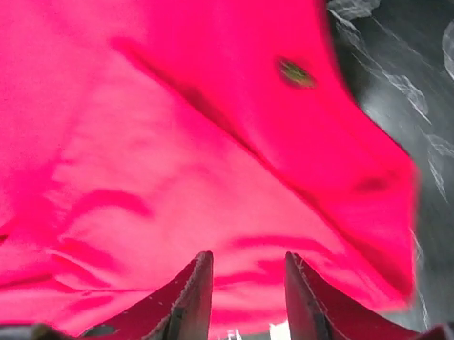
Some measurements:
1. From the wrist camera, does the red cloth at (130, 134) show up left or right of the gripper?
Left, as far as I can tell.
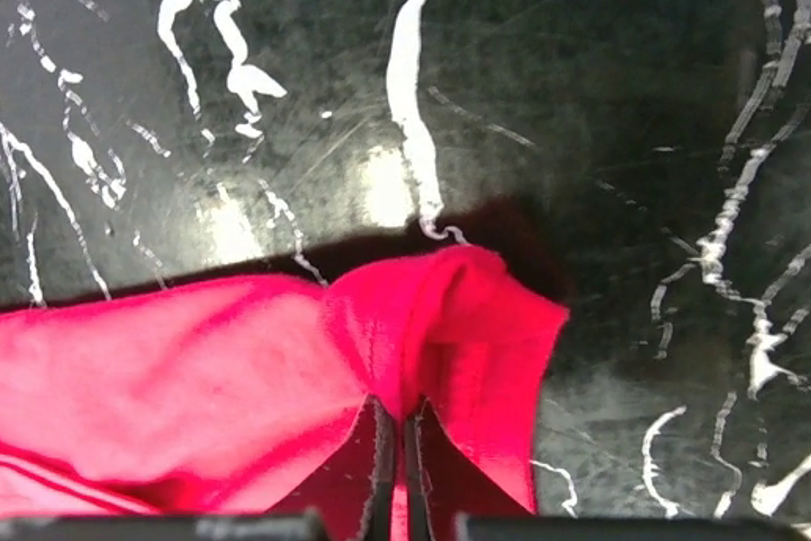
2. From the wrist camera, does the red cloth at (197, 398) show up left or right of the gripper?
Left, as far as I can tell.
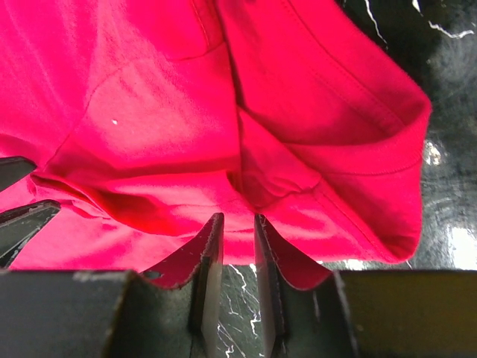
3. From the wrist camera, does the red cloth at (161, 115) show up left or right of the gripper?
Left, as far as I can tell.
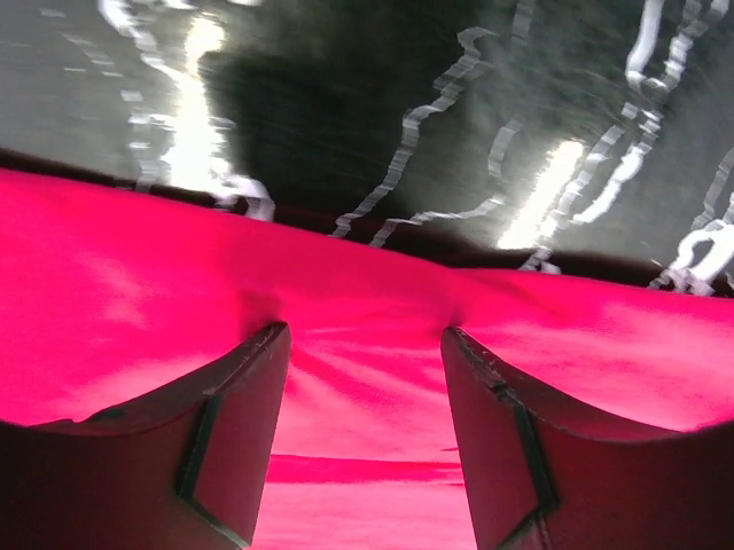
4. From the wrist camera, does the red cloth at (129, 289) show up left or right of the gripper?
Left, as far as I can tell.
